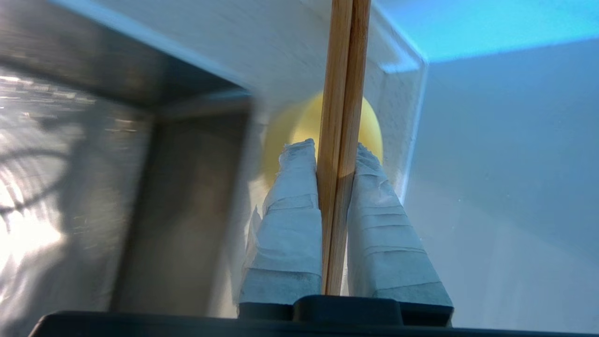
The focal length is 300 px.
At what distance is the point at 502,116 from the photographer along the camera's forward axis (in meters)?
0.315

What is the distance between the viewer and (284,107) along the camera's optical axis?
27.1 centimetres

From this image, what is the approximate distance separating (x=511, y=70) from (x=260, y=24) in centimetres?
26.5

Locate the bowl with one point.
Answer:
(371, 128)

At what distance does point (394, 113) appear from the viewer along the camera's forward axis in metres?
0.357

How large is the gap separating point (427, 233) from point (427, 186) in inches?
2.05

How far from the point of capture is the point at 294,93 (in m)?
0.280

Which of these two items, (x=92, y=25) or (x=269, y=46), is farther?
(x=269, y=46)

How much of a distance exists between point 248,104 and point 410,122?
0.651 feet

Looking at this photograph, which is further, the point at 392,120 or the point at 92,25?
the point at 392,120

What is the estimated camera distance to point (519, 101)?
31.3cm

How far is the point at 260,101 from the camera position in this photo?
0.844ft

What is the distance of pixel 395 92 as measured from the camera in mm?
361

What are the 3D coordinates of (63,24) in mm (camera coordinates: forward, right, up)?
(188, -149, 91)

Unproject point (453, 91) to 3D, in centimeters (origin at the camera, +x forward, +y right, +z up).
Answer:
(33.6, 17.1, 8.8)

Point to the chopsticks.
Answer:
[344, 93]

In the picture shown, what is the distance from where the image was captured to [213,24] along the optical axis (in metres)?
0.224

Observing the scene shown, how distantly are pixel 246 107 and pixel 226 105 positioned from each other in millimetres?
28

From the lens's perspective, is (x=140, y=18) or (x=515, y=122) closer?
(x=140, y=18)
